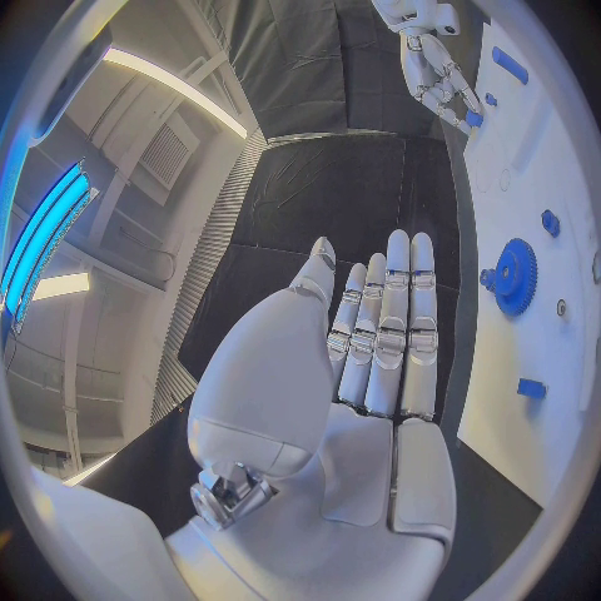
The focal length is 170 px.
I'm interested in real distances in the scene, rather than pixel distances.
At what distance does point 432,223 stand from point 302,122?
103.4 cm

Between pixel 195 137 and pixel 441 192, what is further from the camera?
pixel 195 137

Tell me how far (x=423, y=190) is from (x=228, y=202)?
52.15 inches

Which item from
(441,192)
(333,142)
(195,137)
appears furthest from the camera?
(195,137)

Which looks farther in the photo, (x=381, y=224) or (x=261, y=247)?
(x=261, y=247)

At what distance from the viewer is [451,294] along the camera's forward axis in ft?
1.728

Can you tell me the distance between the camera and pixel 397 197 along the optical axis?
2.252 feet

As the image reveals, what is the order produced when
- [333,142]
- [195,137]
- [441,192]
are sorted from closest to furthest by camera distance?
[441,192]
[333,142]
[195,137]

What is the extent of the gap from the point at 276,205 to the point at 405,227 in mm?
712

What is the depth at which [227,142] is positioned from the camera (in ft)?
4.854

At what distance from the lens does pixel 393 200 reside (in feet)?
2.264

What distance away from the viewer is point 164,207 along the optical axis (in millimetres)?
1432

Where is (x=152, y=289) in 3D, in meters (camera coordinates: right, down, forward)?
(-1.515, -0.106, 1.302)

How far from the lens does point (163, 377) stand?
1.046 m

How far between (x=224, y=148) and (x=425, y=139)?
188.0 cm

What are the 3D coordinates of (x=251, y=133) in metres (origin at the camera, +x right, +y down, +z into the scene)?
(-0.551, -1.453, 1.412)

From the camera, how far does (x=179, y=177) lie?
57.41 inches

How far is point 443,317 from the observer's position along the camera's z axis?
1.730 feet

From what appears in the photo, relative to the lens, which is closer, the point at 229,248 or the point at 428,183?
the point at 428,183

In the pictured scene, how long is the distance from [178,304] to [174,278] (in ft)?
0.841

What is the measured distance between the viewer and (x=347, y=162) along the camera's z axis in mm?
840

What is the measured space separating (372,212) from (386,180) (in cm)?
19.2

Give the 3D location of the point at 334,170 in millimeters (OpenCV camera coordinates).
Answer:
(187, -611, 854)
